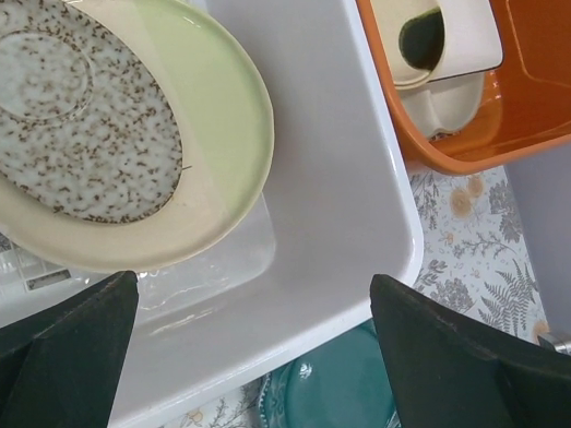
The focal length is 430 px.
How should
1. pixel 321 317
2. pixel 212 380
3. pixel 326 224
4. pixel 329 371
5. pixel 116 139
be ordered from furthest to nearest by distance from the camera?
pixel 329 371, pixel 326 224, pixel 116 139, pixel 321 317, pixel 212 380

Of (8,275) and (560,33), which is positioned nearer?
(8,275)

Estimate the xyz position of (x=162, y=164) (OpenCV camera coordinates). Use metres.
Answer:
(-0.083, -0.033, 0.283)

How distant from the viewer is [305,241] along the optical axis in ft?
1.158

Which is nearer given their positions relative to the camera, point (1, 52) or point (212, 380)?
point (212, 380)

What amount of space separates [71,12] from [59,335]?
10.42 inches

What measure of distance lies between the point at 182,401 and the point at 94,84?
0.686ft

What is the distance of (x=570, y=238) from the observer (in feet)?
2.041

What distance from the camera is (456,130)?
47.9cm

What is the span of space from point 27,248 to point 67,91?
105 mm

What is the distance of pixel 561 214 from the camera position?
62.3 centimetres

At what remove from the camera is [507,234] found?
61.2 centimetres

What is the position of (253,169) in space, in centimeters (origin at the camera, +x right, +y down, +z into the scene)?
(-2.3, -3.1, 30.7)

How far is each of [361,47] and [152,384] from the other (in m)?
0.230

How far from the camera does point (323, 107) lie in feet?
0.991

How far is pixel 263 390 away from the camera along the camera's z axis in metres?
0.369

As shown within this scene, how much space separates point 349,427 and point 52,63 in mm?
410

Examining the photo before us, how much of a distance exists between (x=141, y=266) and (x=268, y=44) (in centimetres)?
18.9

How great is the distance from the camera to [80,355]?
0.098 meters

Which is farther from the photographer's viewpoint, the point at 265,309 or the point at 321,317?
the point at 265,309

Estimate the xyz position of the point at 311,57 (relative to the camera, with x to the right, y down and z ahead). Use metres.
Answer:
(0.018, -0.107, 0.299)

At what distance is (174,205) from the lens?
28.3 cm

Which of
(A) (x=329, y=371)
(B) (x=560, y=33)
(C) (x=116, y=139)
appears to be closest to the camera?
(C) (x=116, y=139)
